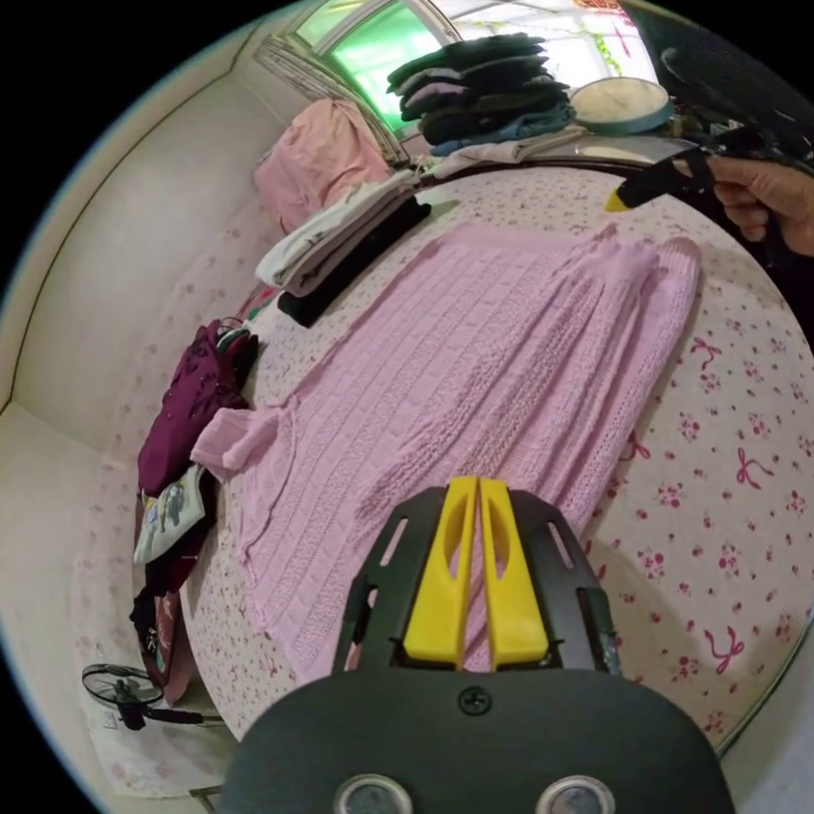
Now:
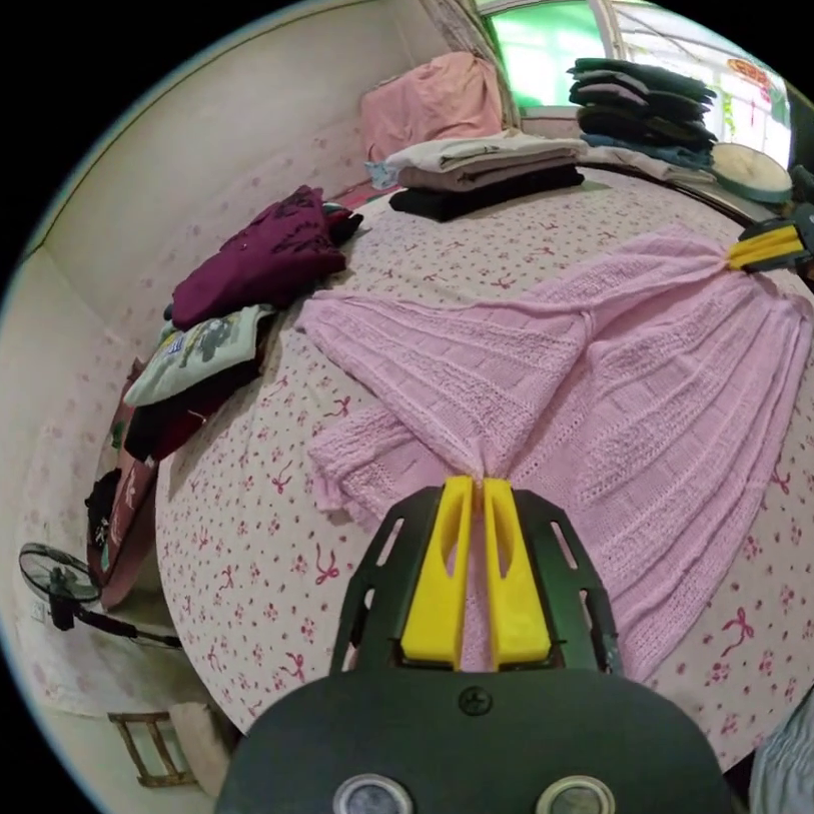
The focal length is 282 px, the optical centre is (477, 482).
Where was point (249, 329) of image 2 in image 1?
[195, 493]
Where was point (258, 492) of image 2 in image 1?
[234, 616]
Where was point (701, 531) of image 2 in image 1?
hidden
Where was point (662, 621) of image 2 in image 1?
hidden
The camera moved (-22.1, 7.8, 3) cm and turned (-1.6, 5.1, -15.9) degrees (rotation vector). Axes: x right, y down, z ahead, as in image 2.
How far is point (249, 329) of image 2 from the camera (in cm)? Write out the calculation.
Match in image 1: (195, 493)
Lens distortion: too large to triangulate
Depth by eye ≈ 28.9 cm
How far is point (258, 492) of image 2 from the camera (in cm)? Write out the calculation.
Match in image 1: (234, 616)
Lens distortion: too large to triangulate
Depth by eye ≈ 25.9 cm
